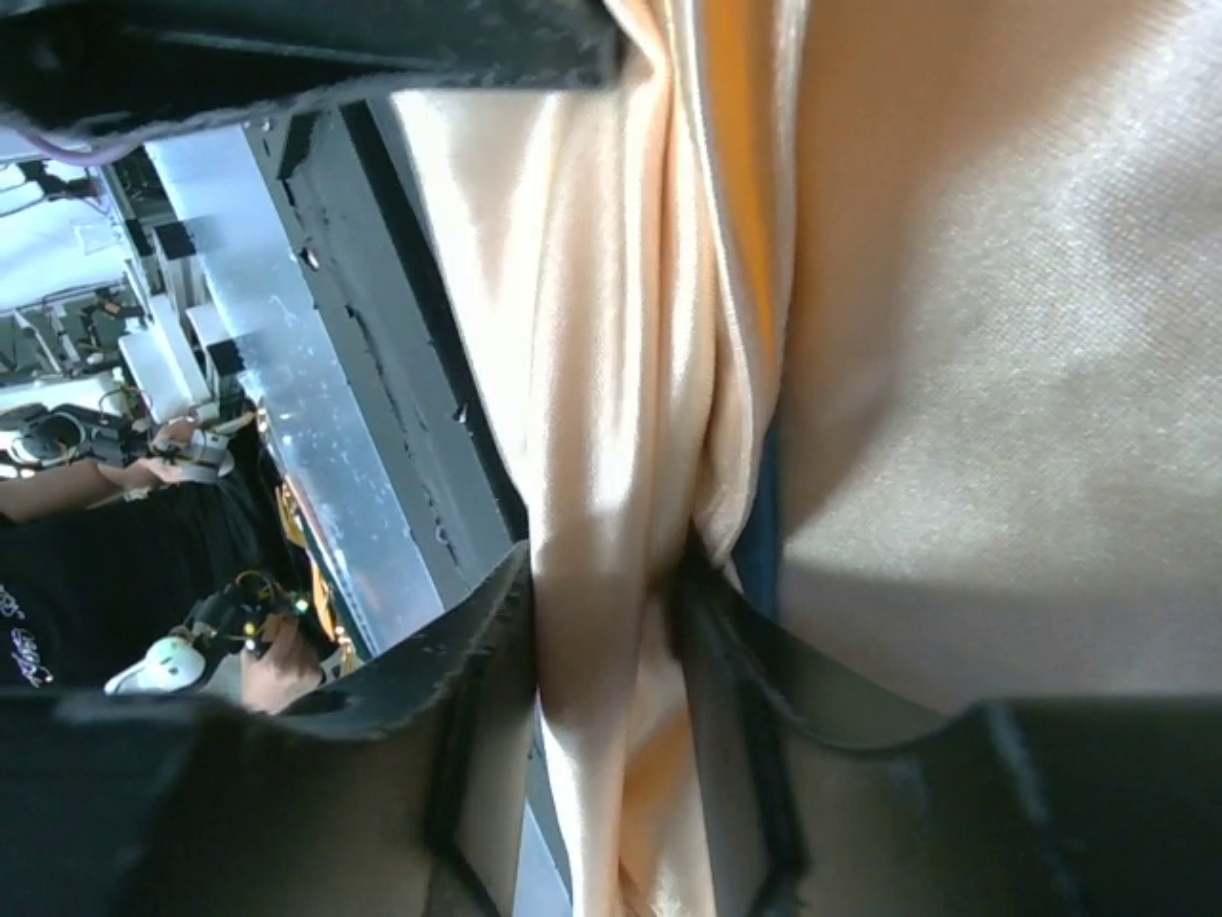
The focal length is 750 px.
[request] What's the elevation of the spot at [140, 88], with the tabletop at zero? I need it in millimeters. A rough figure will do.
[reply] 66
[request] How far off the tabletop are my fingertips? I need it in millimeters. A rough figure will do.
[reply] 18
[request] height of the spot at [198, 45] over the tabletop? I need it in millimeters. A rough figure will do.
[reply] 59
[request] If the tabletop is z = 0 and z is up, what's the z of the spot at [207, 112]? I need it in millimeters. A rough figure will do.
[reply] 60
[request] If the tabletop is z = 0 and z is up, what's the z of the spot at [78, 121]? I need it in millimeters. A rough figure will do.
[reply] 74
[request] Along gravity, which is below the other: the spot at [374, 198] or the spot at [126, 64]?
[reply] spot at [374, 198]
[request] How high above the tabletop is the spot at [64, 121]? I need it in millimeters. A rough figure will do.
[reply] 75
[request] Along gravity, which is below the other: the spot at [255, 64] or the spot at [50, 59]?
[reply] spot at [255, 64]
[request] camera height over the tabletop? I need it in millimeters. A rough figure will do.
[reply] 81
